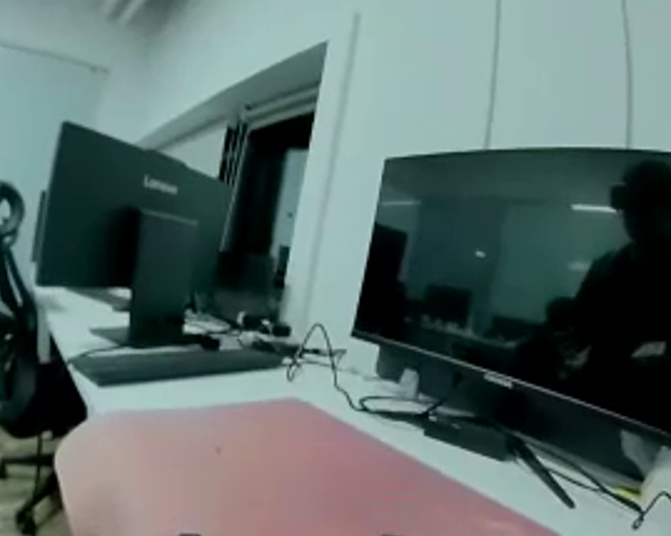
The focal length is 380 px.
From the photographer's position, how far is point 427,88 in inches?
39.37

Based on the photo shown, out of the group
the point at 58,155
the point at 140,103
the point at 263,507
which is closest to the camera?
the point at 263,507

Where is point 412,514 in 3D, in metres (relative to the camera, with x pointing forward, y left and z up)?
(0.317, -0.083, -0.234)

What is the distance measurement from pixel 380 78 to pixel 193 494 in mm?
1157

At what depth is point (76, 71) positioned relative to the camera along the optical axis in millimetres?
2418

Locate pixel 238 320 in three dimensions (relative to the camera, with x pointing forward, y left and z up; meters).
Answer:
(1.185, 0.312, -0.164)

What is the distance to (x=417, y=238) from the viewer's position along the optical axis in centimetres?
69.0

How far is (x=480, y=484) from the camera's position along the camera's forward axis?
411 mm

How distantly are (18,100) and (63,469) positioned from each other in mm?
3072

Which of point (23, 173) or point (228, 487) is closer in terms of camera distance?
point (228, 487)

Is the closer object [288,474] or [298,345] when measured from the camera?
[288,474]

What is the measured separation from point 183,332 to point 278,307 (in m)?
0.397

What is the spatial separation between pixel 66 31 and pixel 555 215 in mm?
3388

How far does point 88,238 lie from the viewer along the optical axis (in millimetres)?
677

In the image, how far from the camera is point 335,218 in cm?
114.7

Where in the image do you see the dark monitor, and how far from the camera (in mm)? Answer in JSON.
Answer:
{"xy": [564, 297], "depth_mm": 503}

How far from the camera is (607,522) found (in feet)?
1.147

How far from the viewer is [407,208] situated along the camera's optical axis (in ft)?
2.349
